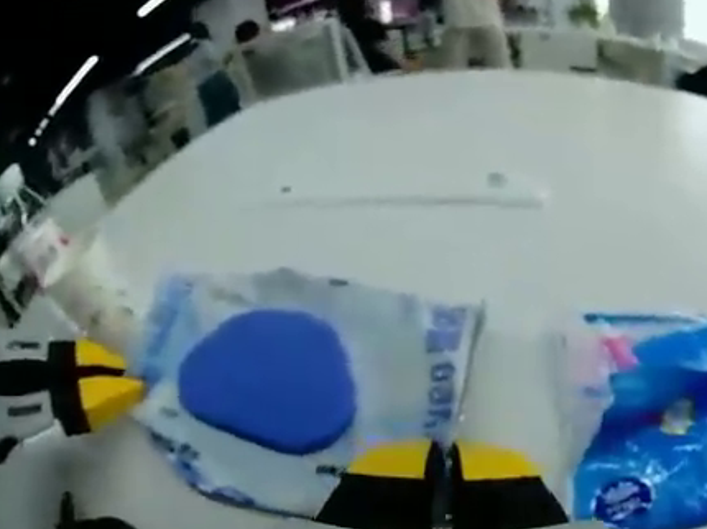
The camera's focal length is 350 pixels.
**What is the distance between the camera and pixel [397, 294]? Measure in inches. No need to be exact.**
7

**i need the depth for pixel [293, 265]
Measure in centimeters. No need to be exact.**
24

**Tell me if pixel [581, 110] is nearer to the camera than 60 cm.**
yes

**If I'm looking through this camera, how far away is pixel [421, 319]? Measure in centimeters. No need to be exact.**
16

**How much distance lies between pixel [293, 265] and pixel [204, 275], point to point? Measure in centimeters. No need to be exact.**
9

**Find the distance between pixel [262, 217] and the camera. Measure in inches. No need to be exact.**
12

